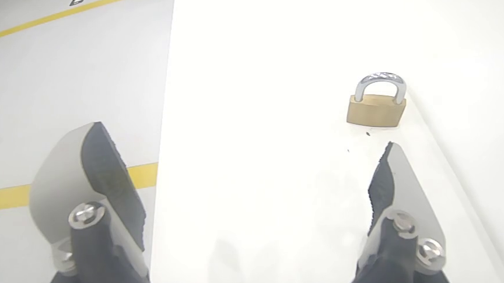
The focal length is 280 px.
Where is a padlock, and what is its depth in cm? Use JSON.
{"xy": [377, 102], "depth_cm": 23.7}
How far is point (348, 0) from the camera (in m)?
0.358
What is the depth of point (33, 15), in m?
2.117
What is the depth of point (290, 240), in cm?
22.0
